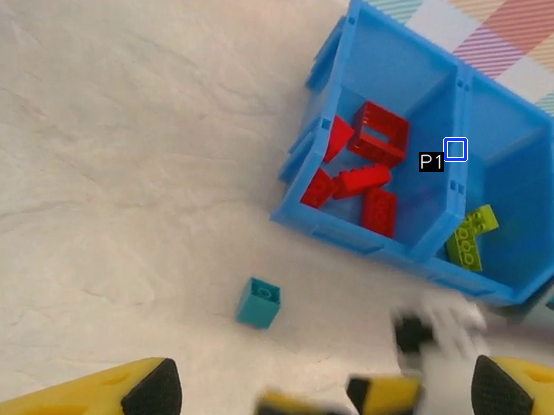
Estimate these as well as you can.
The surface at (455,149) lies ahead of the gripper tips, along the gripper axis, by 34.1 centimeters.
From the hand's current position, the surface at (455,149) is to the right.
